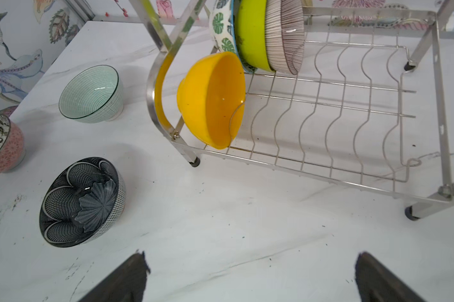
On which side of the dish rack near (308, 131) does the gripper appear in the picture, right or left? Left
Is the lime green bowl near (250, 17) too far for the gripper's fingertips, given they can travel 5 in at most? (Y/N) Y
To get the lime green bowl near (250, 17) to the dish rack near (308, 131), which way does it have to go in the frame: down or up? Down
